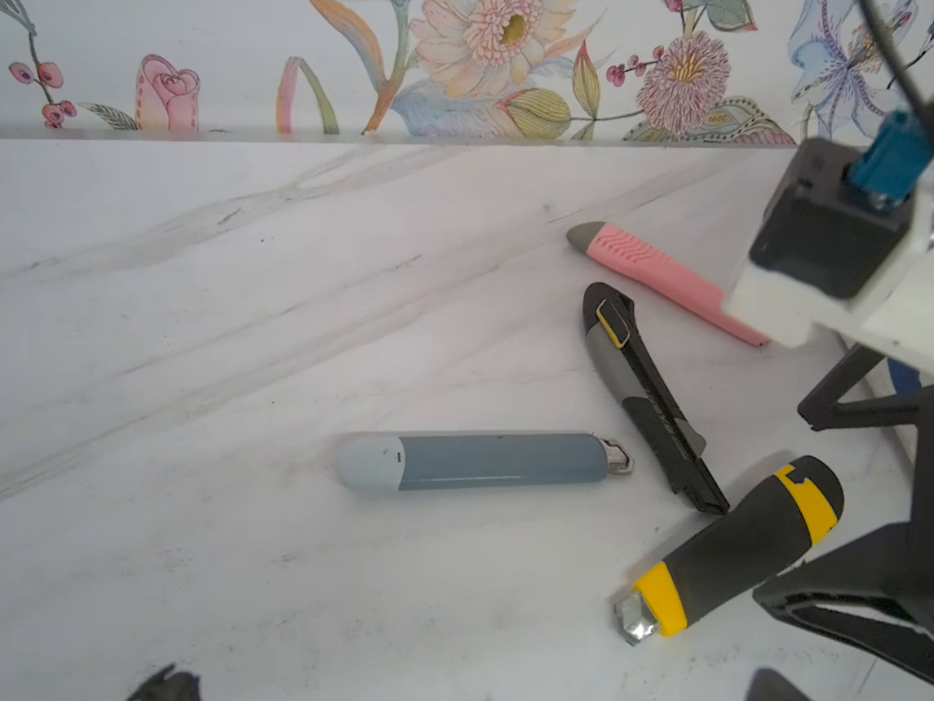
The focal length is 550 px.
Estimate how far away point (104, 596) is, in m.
0.24
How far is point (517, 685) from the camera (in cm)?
24.9
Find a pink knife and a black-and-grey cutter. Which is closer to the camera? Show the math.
Pink knife: pixel (600, 240), depth ~ 39.9 cm
Black-and-grey cutter: pixel (622, 359), depth ~ 33.7 cm
Depths: 33.7 < 39.9
Closer: black-and-grey cutter
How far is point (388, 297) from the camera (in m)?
0.36
